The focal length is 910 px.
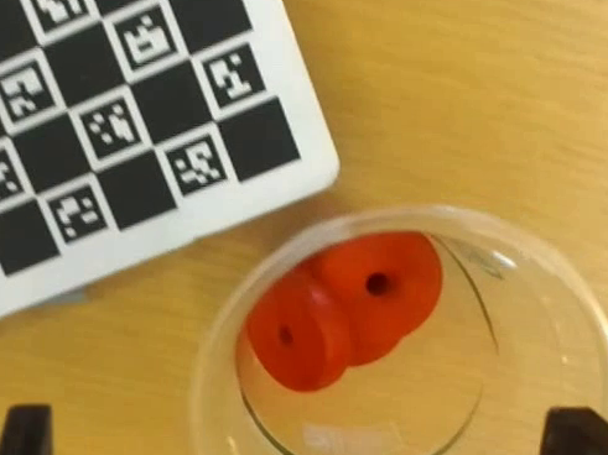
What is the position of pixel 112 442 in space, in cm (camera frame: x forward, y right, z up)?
(31.9, -6.9, -7.8)

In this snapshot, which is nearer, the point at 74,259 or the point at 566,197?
the point at 74,259

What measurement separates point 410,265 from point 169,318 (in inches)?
3.23

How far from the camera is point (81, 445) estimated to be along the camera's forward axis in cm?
31.8

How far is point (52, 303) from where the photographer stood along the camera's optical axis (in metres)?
0.303

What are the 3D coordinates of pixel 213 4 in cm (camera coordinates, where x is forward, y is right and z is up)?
(27.1, -2.7, 6.5)

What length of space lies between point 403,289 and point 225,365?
0.067 meters

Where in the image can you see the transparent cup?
(372, 420)

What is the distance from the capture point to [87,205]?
0.278m

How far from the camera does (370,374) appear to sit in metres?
0.324

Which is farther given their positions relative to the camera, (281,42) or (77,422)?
(77,422)

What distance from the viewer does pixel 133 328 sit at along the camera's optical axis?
0.309m

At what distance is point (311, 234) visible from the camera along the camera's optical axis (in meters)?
0.306

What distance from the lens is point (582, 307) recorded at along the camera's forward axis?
32.6 centimetres

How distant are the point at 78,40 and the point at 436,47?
0.362 feet

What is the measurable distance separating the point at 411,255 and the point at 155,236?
0.261 ft

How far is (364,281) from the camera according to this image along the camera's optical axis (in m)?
0.292

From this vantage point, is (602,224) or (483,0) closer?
(483,0)
